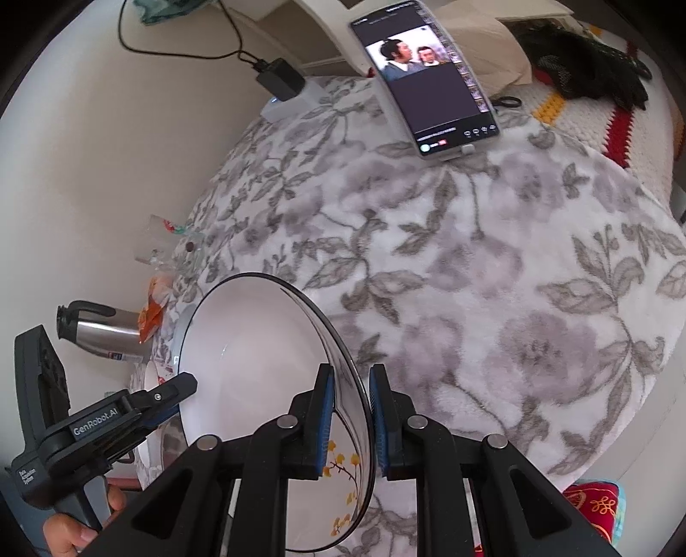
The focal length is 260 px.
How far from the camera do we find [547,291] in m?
0.13

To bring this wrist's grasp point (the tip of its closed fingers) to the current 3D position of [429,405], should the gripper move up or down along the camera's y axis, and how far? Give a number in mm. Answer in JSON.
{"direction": "down", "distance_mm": 32}

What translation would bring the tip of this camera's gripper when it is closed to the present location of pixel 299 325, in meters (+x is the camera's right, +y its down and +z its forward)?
(-0.031, -0.022, 0.029)

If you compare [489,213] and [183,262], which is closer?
[489,213]

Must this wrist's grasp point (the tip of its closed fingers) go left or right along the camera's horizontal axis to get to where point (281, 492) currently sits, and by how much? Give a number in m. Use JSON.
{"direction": "left", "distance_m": 0.018}

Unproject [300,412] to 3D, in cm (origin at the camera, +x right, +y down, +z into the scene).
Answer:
(-1.7, 3.9, 8.6)

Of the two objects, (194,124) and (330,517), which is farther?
(194,124)

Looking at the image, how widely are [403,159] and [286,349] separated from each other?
188 mm

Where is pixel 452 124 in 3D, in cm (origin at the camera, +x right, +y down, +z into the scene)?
(8.2, -13.8, 15.9)

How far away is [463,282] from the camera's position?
0.537 ft

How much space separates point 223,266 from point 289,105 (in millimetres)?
271

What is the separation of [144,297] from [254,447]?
0.72 metres

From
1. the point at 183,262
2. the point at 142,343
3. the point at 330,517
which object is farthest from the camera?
the point at 142,343

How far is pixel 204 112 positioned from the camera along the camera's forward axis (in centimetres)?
38.5

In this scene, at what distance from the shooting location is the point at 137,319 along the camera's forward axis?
48.6 cm

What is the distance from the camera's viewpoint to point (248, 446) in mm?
70

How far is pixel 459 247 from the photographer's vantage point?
169 millimetres

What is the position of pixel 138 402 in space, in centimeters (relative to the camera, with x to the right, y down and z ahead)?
(-13.3, 6.4, 12.0)

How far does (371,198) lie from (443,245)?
3.20 inches

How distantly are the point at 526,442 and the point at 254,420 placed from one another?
18.8 cm

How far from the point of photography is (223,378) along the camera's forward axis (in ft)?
0.61

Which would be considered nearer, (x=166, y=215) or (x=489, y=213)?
(x=489, y=213)

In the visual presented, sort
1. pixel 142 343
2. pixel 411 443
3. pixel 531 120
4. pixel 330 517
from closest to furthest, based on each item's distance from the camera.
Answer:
pixel 411 443 → pixel 330 517 → pixel 531 120 → pixel 142 343

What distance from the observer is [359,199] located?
225mm

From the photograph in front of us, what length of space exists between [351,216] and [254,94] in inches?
18.45

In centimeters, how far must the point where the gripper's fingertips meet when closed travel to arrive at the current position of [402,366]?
6.1

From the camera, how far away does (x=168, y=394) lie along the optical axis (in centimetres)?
15.0
